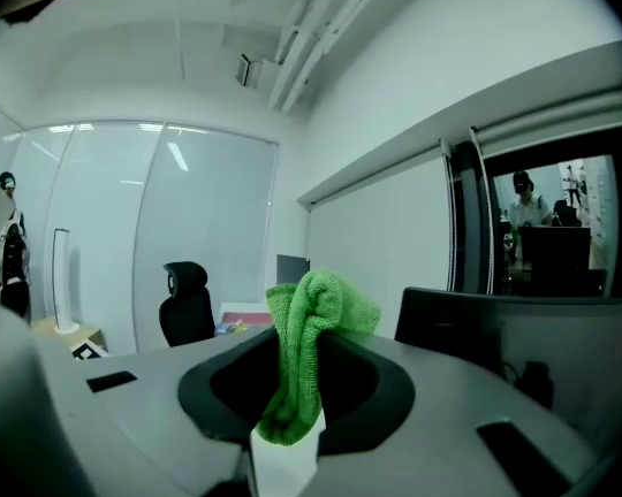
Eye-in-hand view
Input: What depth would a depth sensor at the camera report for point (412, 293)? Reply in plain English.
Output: That's 107 millimeters.
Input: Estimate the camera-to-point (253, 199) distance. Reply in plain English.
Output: About 1522 millimeters.
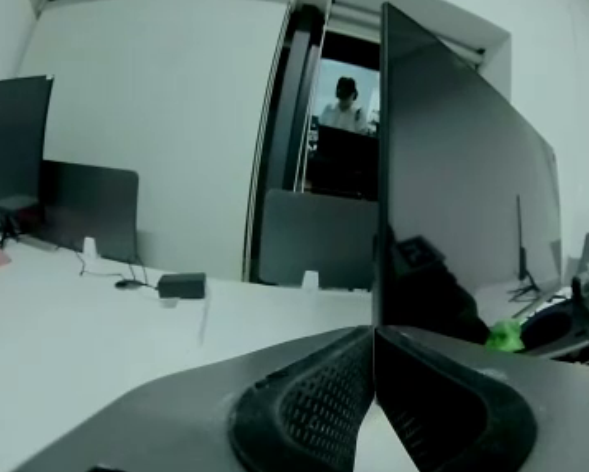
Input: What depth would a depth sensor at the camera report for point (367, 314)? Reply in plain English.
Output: That's 523 millimeters.
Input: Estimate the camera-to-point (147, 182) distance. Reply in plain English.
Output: About 835 millimeters.
